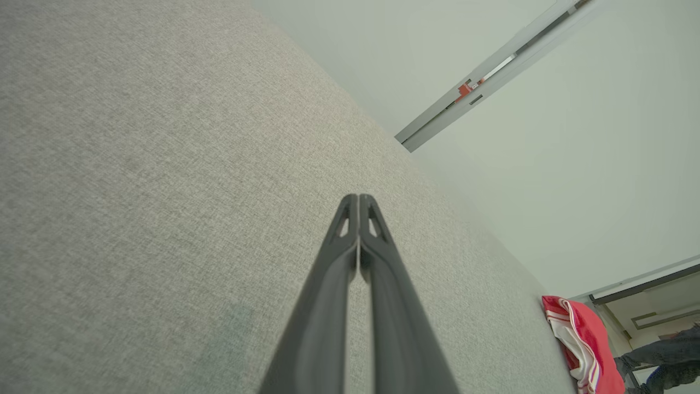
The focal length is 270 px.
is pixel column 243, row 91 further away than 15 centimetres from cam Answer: Yes.
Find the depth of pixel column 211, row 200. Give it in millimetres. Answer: I'd estimate 169 millimetres.
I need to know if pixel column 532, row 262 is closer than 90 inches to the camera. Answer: Yes.
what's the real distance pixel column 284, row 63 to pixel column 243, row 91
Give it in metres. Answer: Approximately 0.105 metres.
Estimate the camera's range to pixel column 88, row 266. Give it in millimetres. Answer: About 117 millimetres from the camera.
